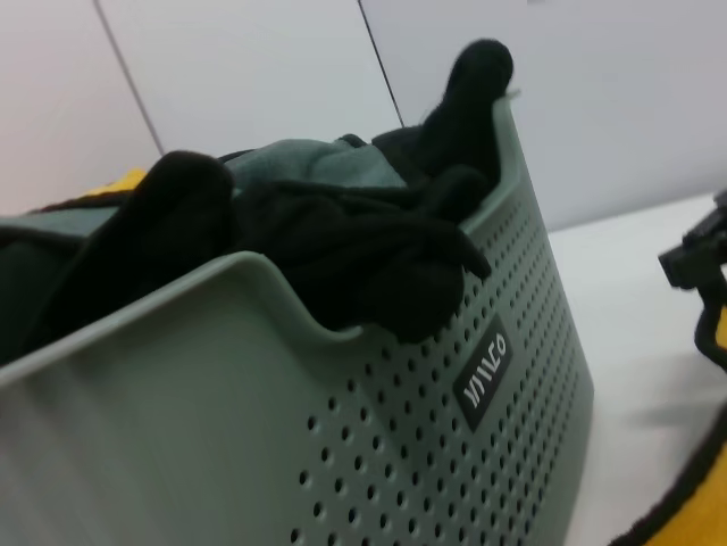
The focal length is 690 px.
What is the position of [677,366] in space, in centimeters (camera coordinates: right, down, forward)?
(19.3, 5.4, 42.0)

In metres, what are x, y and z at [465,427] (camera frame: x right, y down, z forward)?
(0.038, 0.053, 0.244)

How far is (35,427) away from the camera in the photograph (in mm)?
136

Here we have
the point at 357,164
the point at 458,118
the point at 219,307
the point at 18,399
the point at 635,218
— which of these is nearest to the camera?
the point at 18,399

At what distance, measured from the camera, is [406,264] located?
0.193m

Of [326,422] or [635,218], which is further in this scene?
[635,218]

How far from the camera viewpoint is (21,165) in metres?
0.487

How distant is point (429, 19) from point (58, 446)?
76.8 centimetres

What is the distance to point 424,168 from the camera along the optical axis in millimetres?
322

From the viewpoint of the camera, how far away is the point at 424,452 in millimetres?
222

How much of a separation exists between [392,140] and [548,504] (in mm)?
201

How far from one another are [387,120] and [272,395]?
0.737 meters

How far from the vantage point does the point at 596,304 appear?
0.564m

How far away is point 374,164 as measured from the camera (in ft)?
1.198

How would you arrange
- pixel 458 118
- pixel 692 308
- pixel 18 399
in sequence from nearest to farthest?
pixel 18 399, pixel 458 118, pixel 692 308

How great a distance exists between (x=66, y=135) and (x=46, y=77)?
0.047 m

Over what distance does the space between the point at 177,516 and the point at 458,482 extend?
11.1 cm

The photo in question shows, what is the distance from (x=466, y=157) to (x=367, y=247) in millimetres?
149

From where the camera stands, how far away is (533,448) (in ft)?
0.940

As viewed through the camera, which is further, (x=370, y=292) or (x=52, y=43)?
(x=52, y=43)

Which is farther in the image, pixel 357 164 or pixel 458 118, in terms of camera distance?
pixel 357 164

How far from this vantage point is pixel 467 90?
1.079ft

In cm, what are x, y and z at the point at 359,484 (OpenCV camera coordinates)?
(0.1, 5.9, 19.7)
